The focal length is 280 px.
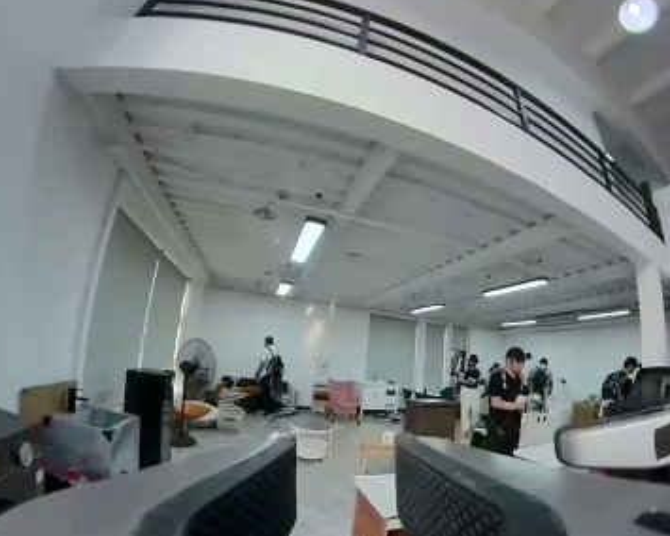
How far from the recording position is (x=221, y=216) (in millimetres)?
3428

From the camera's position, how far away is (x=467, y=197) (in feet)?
8.13

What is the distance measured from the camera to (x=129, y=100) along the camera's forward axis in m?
1.66

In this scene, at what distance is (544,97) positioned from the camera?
2697mm

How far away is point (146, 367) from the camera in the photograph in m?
3.62

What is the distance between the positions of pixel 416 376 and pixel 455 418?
1744 millimetres

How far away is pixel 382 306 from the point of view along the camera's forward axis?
242.87 inches

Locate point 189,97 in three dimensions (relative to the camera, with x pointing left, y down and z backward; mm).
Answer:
(793, -953, -1379)

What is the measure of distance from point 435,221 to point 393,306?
3.33 metres

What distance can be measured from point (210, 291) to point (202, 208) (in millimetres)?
3327

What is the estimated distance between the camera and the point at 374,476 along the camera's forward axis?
1.35 metres

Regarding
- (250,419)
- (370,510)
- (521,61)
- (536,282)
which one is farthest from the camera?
(250,419)

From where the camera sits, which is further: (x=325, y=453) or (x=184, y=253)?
(x=184, y=253)

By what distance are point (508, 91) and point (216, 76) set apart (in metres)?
2.59

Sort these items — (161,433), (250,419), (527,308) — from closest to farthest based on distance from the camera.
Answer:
1. (161,433)
2. (250,419)
3. (527,308)

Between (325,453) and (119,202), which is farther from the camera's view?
(325,453)

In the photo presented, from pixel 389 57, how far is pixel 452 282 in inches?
151.54

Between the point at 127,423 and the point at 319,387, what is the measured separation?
503.9 cm

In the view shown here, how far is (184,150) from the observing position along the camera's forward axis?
2225 millimetres

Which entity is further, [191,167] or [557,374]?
[557,374]

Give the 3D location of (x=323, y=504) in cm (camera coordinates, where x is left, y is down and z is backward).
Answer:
(12.8, 223.4, -214.4)

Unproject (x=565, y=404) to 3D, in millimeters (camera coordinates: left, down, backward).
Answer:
(-5182, 2947, -4789)

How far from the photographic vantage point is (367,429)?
5.13 metres
